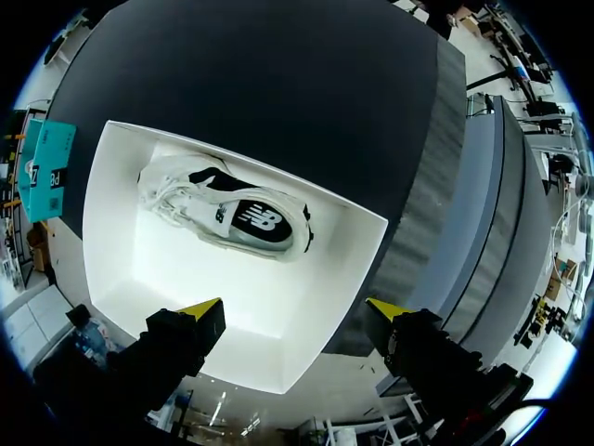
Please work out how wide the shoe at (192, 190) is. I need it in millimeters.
Approximately 91 millimeters.
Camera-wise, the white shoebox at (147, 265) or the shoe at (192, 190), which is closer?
The shoe.
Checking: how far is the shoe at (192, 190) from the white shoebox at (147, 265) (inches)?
Approximately 9.4 inches.
